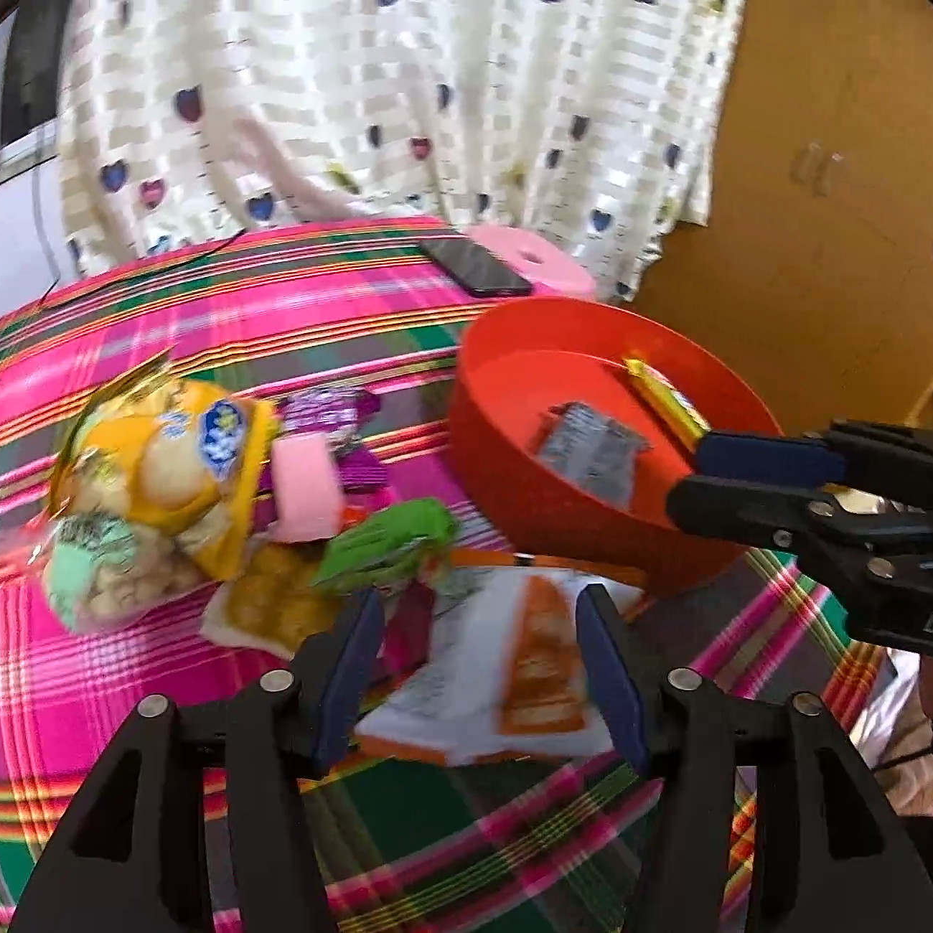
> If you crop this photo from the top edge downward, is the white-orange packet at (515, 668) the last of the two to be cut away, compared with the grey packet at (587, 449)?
yes
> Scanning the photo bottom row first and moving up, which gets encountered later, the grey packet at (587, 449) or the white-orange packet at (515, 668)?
the grey packet
